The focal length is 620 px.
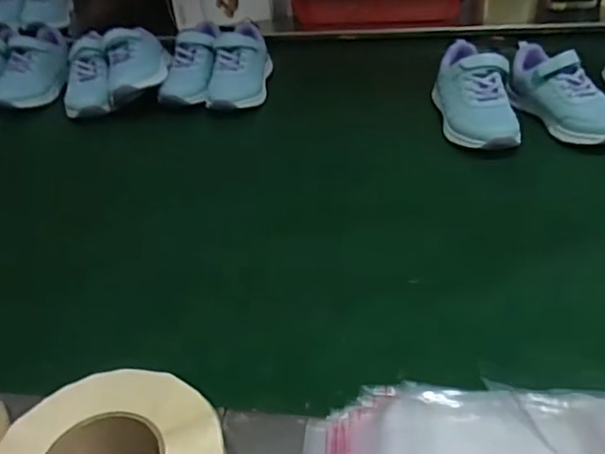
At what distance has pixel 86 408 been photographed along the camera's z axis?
0.431 meters

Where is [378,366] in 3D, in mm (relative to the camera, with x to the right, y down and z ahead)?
(64, 117, 517)

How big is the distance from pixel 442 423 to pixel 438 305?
15.6cm

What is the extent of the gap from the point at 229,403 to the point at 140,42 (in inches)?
23.90

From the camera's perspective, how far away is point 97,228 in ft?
2.396

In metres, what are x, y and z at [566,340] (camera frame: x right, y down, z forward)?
(0.219, 0.094, 0.511)

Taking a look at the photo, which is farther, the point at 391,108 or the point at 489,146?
the point at 391,108

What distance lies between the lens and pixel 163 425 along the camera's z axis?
16.14 inches

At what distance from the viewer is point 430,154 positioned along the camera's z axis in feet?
2.372

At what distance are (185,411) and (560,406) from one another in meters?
0.259

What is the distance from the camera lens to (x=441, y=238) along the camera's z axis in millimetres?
628

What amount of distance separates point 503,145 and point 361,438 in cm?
43.9

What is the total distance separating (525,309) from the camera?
53.9cm

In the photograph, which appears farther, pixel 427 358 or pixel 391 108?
pixel 391 108

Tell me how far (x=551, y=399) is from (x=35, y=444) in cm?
35.7

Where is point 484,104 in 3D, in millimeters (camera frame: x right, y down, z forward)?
(222, -149, 752)

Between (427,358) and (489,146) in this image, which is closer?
(427,358)

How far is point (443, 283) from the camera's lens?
23.06 inches

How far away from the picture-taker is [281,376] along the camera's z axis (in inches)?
20.44

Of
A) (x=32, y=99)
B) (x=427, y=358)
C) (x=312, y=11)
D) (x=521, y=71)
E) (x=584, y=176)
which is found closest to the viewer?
(x=427, y=358)

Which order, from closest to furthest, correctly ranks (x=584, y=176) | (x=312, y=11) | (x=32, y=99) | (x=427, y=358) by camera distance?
1. (x=427, y=358)
2. (x=584, y=176)
3. (x=32, y=99)
4. (x=312, y=11)

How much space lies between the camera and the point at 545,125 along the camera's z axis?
78.9cm

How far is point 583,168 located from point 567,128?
6.4 centimetres
